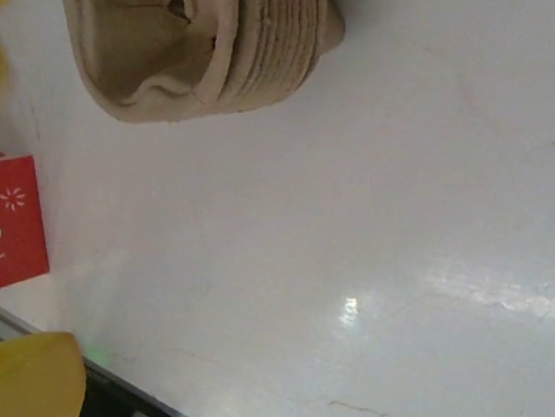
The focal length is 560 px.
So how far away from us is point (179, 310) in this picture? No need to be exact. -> Close to 400 millimetres.
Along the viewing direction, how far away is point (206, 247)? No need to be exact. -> 362 millimetres.
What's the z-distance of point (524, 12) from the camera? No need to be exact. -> Roughly 191 millimetres from the viewpoint.
